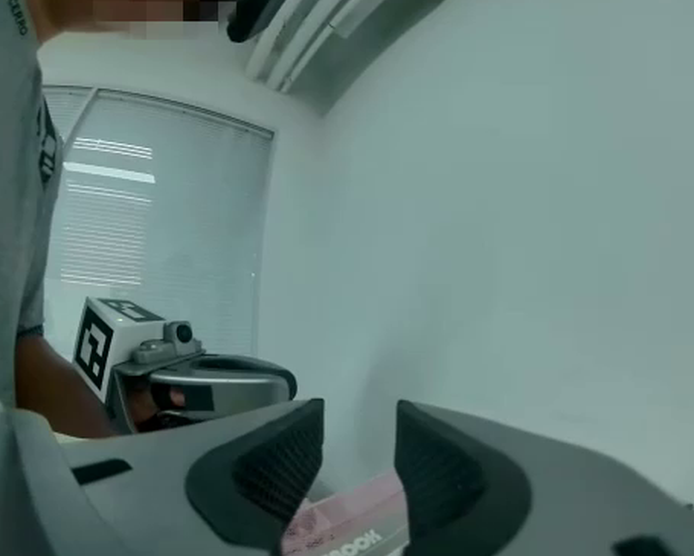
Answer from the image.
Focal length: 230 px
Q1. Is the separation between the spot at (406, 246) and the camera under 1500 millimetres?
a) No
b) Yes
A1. b

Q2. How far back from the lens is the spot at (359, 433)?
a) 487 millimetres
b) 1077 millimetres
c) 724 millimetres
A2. c

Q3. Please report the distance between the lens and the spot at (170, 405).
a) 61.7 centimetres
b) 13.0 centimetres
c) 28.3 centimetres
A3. b

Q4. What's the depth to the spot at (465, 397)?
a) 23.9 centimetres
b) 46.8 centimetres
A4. b

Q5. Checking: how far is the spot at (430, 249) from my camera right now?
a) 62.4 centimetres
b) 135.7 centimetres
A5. a

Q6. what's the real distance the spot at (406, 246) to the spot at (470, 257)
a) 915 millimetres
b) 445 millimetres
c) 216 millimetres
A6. c

